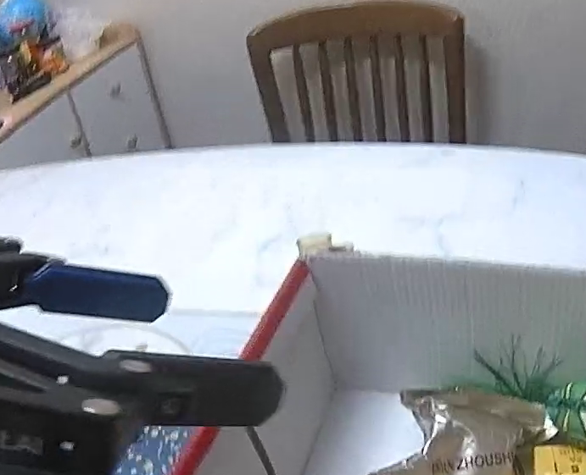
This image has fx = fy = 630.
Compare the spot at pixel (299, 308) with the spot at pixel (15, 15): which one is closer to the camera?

the spot at pixel (299, 308)

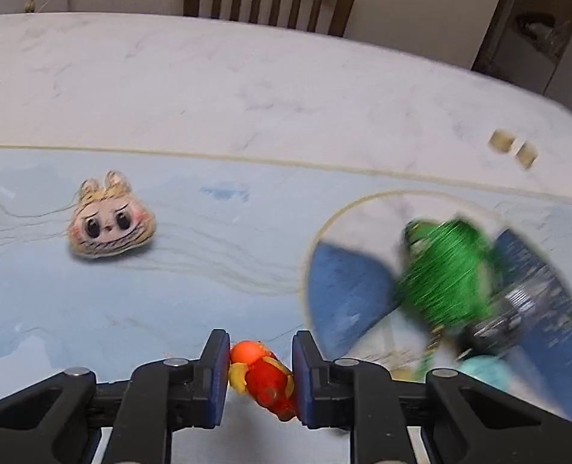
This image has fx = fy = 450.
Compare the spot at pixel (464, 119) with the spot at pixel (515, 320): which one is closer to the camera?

the spot at pixel (515, 320)

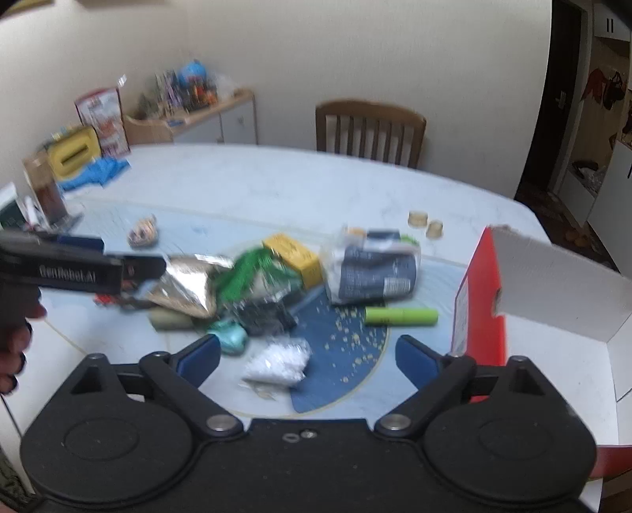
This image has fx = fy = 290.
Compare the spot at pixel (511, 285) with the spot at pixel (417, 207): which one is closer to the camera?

the spot at pixel (511, 285)

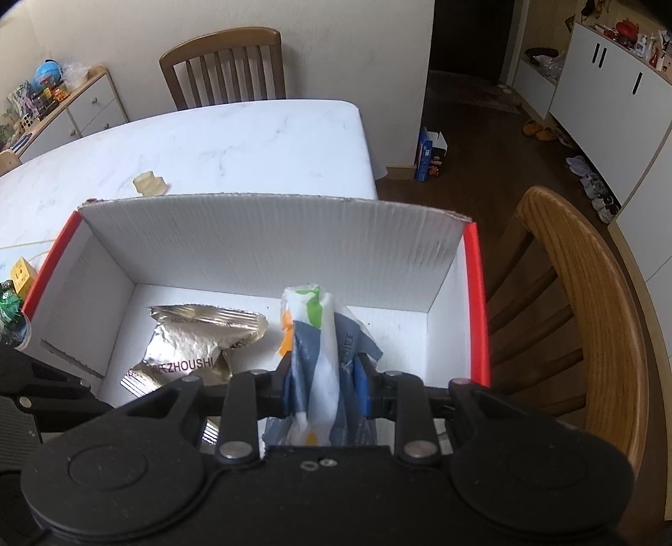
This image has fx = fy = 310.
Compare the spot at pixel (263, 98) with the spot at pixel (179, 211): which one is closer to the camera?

the spot at pixel (179, 211)

